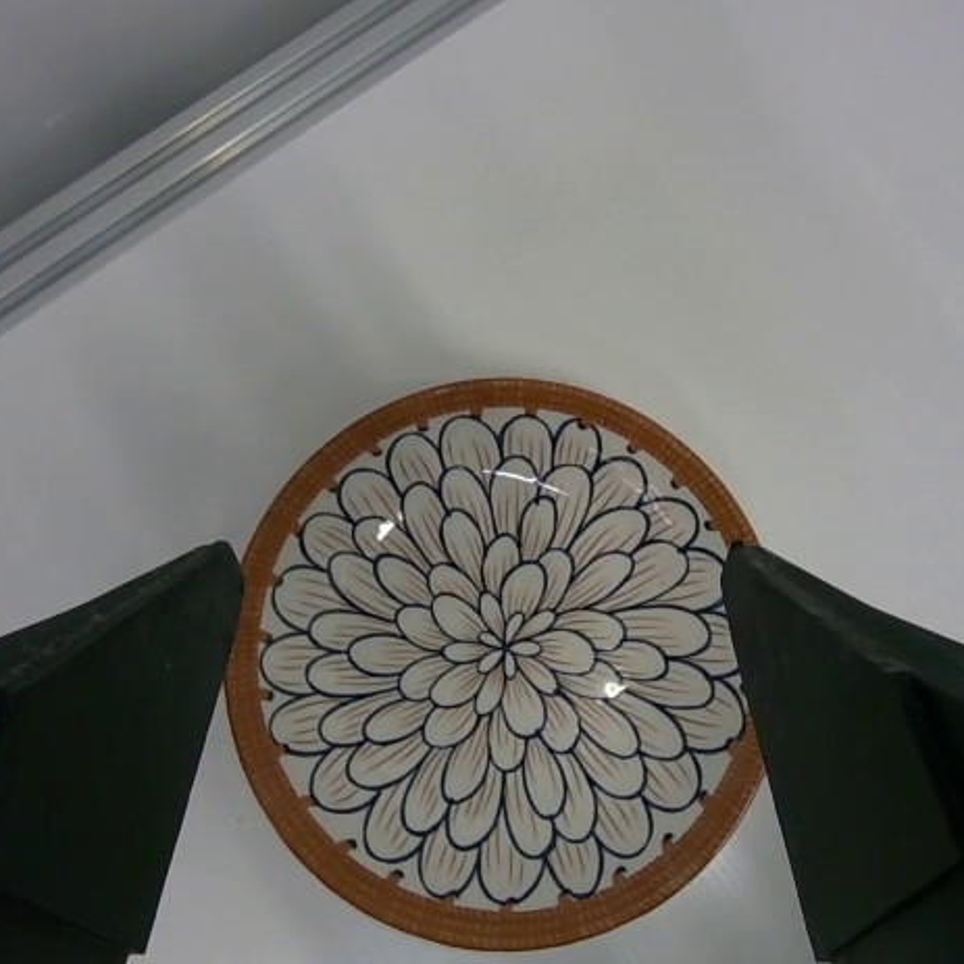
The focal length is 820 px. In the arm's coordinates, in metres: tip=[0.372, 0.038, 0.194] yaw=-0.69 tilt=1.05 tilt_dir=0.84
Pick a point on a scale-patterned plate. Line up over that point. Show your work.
Scale-patterned plate: pixel (494, 736)
Going straight down, the gripper lands at: (466, 590)
Offset right in the picture ≈ 0.012 m
Offset up in the picture ≈ -0.057 m
Picture right, in the arm's axes = (cos(yaw), sin(yaw)) = (cos(-0.69), sin(-0.69)) = (0.771, -0.637)
Picture up, in the arm's axes = (-sin(yaw), cos(yaw)) = (0.637, 0.771)
Move = offset right × picture right + offset up × picture up = 0.012 × (0.771, -0.637) + (-0.057) × (0.637, 0.771) = (-0.027, -0.052) m
New position = tip + move = (0.372, 0.038) + (-0.027, -0.052) = (0.345, -0.014) m
Distance to move = √((-0.027)² + (-0.052)²) = 0.059 m
Lined up already (within 0.02 m)? 0.059 ≥ 0.02, so no
